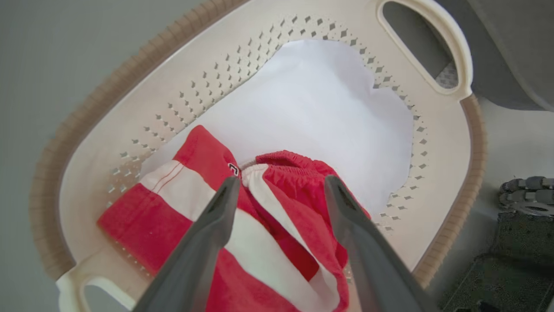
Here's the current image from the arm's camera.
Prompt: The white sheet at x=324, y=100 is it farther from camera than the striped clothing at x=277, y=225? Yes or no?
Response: Yes

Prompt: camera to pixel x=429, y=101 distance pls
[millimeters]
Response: 195 millimeters

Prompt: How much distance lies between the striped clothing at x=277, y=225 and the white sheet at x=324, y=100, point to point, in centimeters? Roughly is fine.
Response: 16 centimeters

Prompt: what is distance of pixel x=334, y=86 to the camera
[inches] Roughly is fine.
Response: 10 inches

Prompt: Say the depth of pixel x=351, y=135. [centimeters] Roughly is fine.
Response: 24 centimeters

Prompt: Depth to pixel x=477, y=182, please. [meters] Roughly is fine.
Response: 0.16 meters

